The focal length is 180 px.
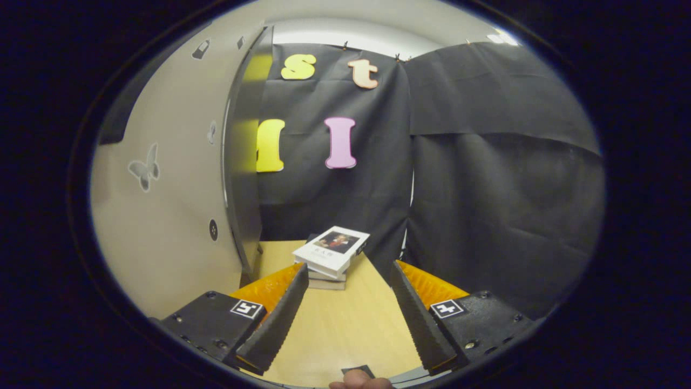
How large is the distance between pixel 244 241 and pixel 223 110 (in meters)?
0.348

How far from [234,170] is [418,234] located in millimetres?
974

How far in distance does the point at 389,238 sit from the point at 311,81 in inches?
45.71

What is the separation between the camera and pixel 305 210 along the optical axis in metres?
0.838

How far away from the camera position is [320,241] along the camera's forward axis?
0.552 meters

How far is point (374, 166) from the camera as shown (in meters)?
0.925

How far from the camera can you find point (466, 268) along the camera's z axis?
627 millimetres

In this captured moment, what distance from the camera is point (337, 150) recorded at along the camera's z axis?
837 mm

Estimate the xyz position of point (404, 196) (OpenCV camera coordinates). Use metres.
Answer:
(0.337, -0.014, 0.984)

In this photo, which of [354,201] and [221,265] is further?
[354,201]

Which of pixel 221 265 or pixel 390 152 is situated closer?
pixel 221 265

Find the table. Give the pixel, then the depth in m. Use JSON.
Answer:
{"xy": [345, 329], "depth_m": 0.310}

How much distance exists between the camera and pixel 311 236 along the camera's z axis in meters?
0.653

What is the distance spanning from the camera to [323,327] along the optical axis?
1.035 ft

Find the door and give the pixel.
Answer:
(162, 216)

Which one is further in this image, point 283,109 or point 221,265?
point 283,109

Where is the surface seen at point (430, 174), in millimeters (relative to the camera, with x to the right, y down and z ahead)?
(442, -143, 843)

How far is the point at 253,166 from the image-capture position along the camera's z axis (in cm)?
55.7

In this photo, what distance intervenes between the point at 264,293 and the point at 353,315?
0.396 metres
